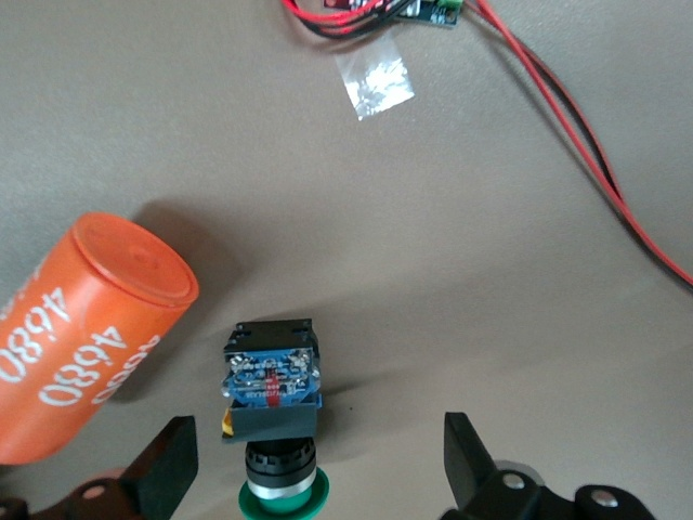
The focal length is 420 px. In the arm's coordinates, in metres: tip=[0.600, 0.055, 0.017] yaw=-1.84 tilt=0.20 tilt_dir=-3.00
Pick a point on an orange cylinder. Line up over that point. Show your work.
Orange cylinder: at (81, 336)
Where the gripper would land: (322, 386)
Error right in the picture ≈ -0.073 m
Error up in the picture ≈ 0.050 m
Picture right, in the arm's axes = (cos(yaw), sin(yaw)) = (cos(-1.84), sin(-1.84)) = (-0.266, -0.964)
Picture up, in the arm's axes = (-sin(yaw), cos(yaw)) = (0.964, -0.266)
Move = error right × picture right + error up × picture up = -0.073 × (-0.266, -0.964) + 0.050 × (0.964, -0.266) = (0.068, 0.057) m
Target = tip + move = (0.600, 0.055) + (0.068, 0.057) = (0.668, 0.112) m
Length of the move = √(0.068² + 0.057²) = 0.089 m
Lined up before the move (within 0.02 m)? 0.089 ≥ 0.02, so no
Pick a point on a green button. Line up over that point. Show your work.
Green button: at (273, 417)
Where the gripper would land: (322, 386)
Error right in the picture ≈ -0.019 m
Error up in the picture ≈ 0.006 m (measured parallel to the ground, though from here the point appears below the landing spot)
Picture right, in the arm's axes = (cos(yaw), sin(yaw)) = (cos(-1.84), sin(-1.84)) = (-0.266, -0.964)
Picture up, in the arm's axes = (-sin(yaw), cos(yaw)) = (0.964, -0.266)
Move = error right × picture right + error up × picture up = -0.019 × (-0.266, -0.964) + 0.006 × (0.964, -0.266) = (0.011, 0.017) m
Target = tip + move = (0.600, 0.055) + (0.011, 0.017) = (0.611, 0.072) m
Length of the move = √(0.011² + 0.017²) = 0.02025 m
Lined up before the move (within 0.02 m)? 0.02025 ≥ 0.02, so no
